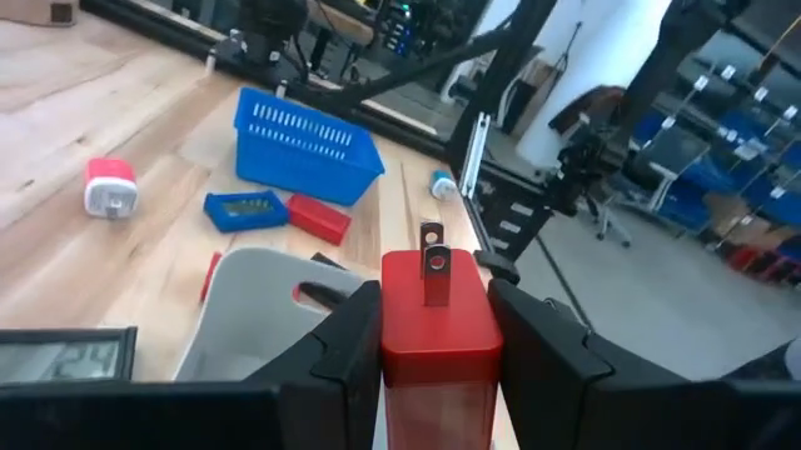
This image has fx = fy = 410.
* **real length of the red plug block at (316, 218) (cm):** 6.0
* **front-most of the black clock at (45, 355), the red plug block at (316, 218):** black clock
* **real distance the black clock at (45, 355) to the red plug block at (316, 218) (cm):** 22.2
